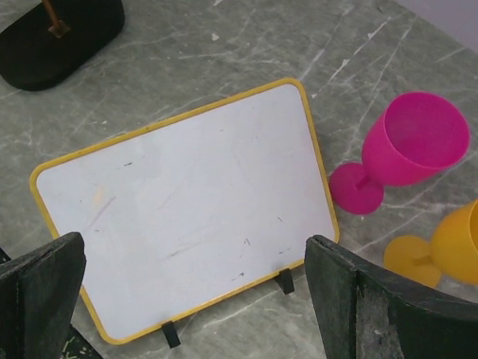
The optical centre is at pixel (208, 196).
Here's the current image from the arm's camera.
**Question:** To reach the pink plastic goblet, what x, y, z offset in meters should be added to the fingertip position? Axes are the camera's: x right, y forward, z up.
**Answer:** (0.230, 0.248, 0.080)

